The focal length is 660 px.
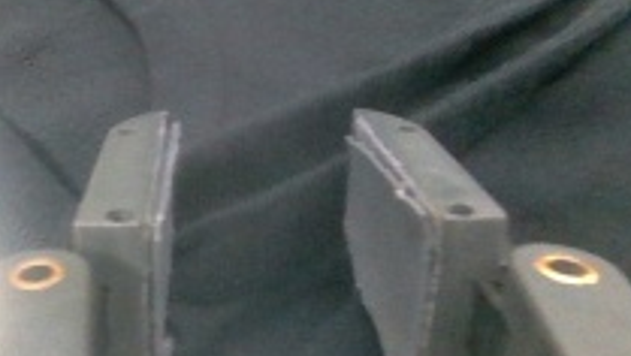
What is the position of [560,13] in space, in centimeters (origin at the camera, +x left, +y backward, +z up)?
(-5.1, -14.9, 3.6)

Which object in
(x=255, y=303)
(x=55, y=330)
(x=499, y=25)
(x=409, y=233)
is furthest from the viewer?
(x=499, y=25)

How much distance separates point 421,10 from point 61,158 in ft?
0.276

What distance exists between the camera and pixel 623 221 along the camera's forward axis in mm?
117

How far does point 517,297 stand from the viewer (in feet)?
0.227

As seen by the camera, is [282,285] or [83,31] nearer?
[282,285]

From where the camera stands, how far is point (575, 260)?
7.4cm

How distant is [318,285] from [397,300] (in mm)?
27

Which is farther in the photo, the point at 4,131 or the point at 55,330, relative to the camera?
the point at 4,131

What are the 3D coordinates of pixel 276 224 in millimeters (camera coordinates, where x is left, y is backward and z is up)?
(7, -111, -8)

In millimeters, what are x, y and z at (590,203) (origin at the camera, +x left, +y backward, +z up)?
(-45, -119, -4)

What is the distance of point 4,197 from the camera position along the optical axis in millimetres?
115

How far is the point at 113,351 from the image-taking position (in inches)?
2.76

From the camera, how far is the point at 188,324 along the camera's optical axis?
105 millimetres

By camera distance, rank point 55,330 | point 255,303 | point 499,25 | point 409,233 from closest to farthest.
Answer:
point 55,330
point 409,233
point 255,303
point 499,25

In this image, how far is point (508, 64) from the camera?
0.138 m

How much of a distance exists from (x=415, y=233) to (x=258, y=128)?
0.174ft

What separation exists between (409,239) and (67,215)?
2.50 inches

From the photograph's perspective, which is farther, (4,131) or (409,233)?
(4,131)

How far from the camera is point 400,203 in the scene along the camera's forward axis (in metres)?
0.083

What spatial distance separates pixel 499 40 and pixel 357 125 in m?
0.055

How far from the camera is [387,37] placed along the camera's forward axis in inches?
5.68

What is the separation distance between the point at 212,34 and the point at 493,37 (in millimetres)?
60
